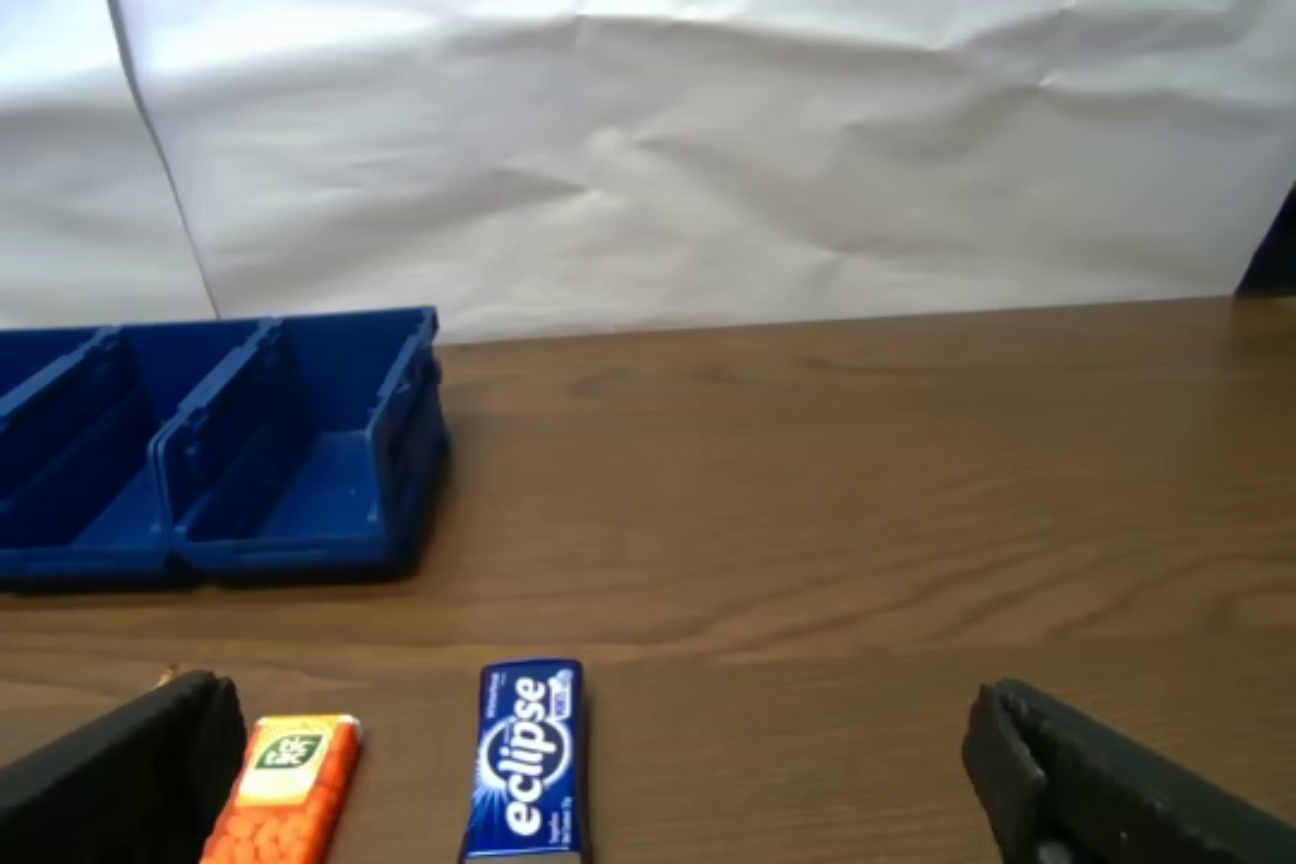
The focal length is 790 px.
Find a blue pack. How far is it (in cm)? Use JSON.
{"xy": [531, 747], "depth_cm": 26.1}
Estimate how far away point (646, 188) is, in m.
0.56
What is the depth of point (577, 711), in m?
0.27
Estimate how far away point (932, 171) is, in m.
0.57
